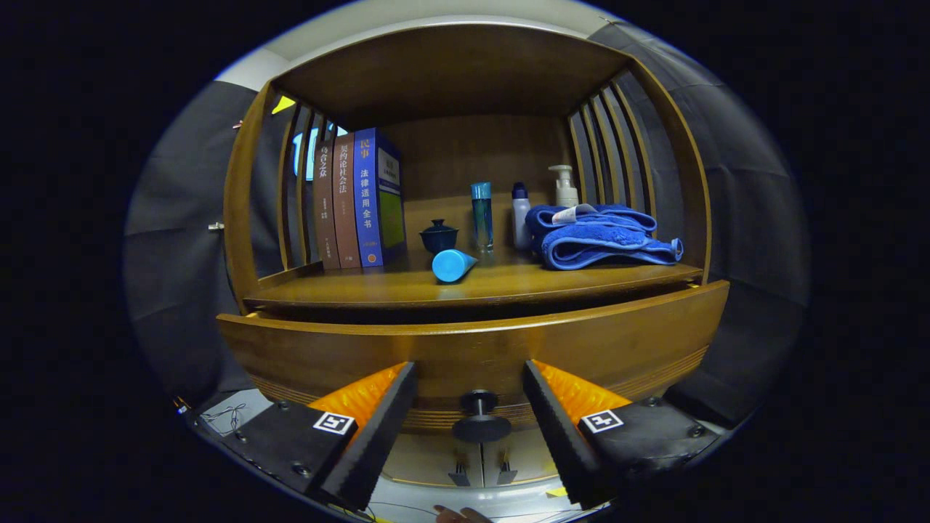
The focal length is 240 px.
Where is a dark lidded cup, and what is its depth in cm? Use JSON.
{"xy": [439, 236], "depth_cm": 39.3}
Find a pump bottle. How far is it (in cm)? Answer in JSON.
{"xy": [565, 186], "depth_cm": 41.1}
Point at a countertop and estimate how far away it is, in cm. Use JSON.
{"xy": [508, 285], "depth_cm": 20.3}
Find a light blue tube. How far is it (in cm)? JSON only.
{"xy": [452, 264], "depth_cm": 21.9}
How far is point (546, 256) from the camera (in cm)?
23.8
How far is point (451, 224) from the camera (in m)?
0.504
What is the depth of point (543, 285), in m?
0.192
